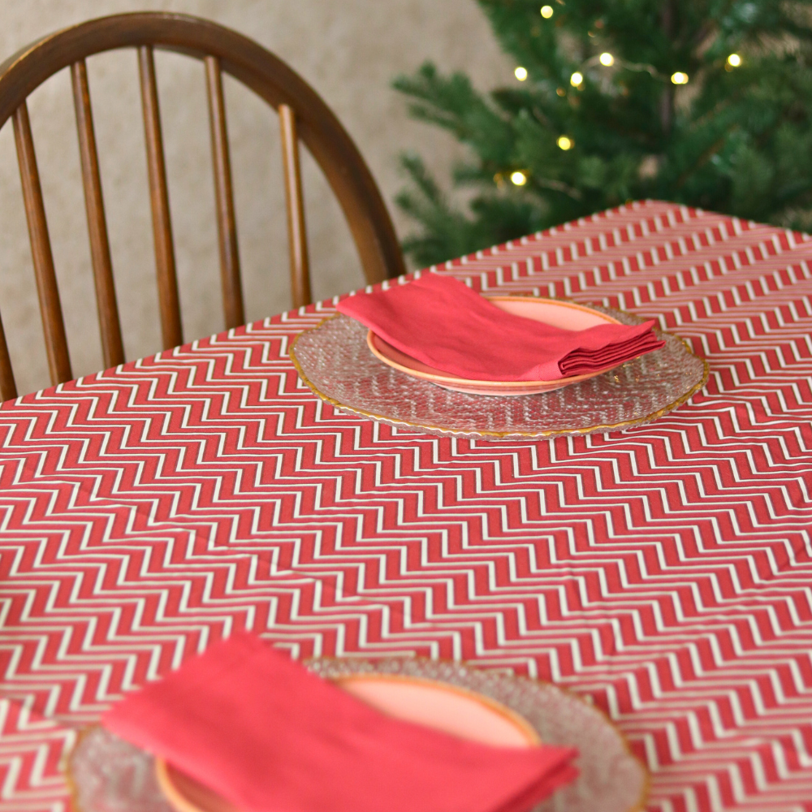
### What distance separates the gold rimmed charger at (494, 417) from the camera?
1.21 m

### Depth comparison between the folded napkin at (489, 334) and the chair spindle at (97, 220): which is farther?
the chair spindle

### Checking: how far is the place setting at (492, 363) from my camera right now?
1.25 m

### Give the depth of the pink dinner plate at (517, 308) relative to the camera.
1.36 m

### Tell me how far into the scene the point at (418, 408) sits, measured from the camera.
1.22 m

